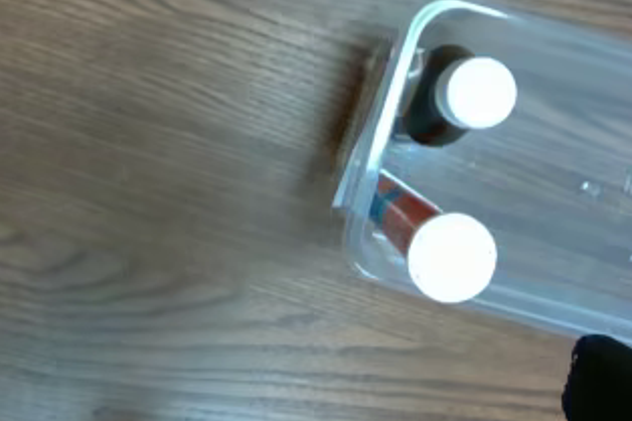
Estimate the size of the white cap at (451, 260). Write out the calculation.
Physical span ≈ 3.5 cm
Edge pixels: (451, 214), (451, 303)
Apparent span = 303 - 214 = 89 px
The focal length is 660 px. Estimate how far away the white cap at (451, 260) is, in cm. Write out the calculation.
Depth = focal length · physical span / apparent span = 660 · 3.5 / 89 = 26.0 cm
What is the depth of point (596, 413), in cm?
8.8
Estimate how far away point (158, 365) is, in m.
0.388
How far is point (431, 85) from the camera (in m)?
0.299
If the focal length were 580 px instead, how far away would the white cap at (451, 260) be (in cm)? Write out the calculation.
Depth = focal length · physical span / apparent span = 580 · 3.5 / 89 = 22.8 cm
